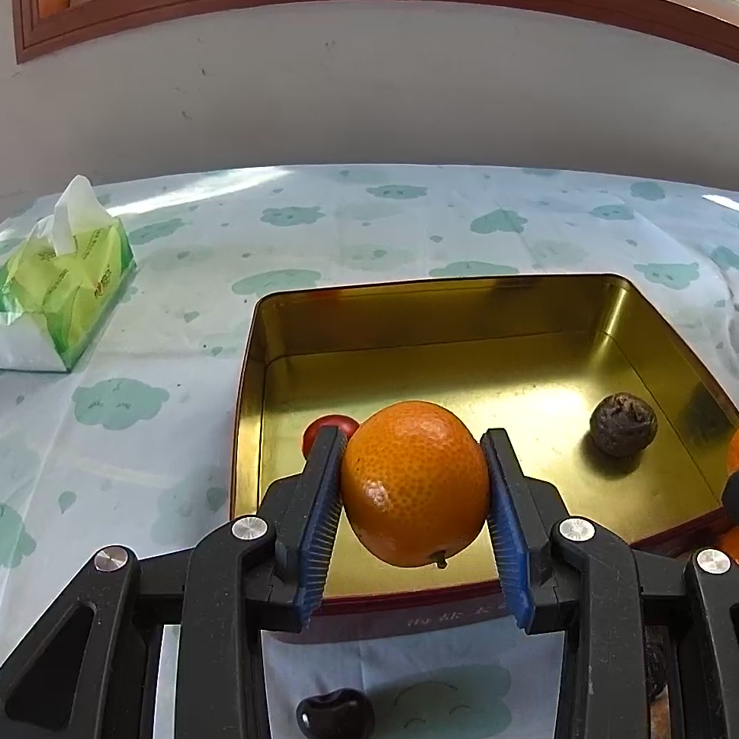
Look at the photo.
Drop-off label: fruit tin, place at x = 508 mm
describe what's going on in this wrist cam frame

A black gripper with blue-ridged pads is holding an orange citrus fruit in front of an open gold-lined tin. Inside the tin are a small red round item and a dark brown wrinkled one. The table has a pale cloth with green cloud prints, and a green tissue pack sits on the left.

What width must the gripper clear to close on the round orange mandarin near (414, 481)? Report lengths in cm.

3.3

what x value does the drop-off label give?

508 mm

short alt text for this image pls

Gripper holding an orange fruit by a gold tin

